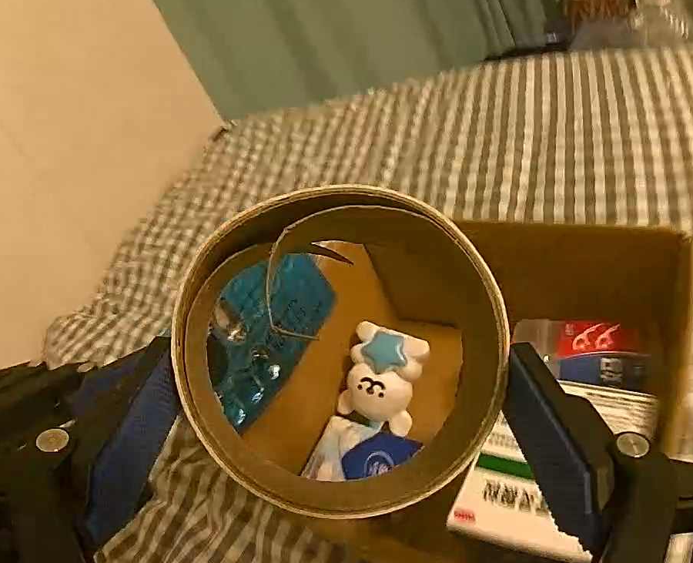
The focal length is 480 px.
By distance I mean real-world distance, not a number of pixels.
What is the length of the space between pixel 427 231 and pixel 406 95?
0.546m

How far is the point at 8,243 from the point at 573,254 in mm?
618

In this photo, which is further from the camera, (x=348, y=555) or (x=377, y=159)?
(x=377, y=159)

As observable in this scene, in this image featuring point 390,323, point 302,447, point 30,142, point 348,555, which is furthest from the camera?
point 30,142

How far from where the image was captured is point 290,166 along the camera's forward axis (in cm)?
60.5

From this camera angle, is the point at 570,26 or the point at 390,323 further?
the point at 570,26

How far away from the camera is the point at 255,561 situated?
29.6cm

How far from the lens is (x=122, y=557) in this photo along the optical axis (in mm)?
335

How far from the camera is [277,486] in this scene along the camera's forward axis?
0.364 feet

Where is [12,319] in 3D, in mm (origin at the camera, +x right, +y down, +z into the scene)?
(-433, 65, 508)

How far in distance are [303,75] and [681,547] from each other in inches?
44.17

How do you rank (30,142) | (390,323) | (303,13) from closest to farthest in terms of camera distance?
(390,323), (30,142), (303,13)

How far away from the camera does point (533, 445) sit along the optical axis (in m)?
0.090

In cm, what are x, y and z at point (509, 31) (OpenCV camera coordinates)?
(80.3, -118.6, 197.5)

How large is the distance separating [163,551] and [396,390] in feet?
0.811

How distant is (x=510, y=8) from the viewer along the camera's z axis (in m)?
1.881

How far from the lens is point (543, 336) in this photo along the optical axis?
0.255 m

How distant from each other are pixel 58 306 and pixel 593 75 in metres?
0.724

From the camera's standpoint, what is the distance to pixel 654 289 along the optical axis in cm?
23.0

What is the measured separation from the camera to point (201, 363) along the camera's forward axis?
0.388 feet

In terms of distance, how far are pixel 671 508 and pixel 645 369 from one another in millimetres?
192

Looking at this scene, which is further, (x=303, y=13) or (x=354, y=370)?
(x=303, y=13)

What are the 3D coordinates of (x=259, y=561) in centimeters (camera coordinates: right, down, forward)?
(-6.0, 20.3, 29.3)
